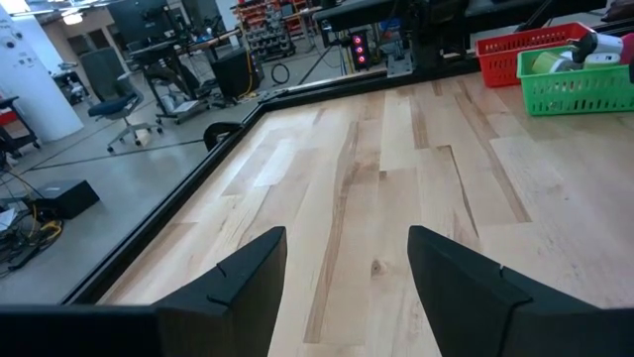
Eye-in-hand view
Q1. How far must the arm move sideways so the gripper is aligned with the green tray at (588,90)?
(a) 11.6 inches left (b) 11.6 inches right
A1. (b) 11.6 inches right

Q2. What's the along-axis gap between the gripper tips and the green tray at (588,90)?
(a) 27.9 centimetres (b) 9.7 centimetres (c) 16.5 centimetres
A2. (a) 27.9 centimetres

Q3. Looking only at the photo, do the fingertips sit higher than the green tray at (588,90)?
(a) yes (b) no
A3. (b) no

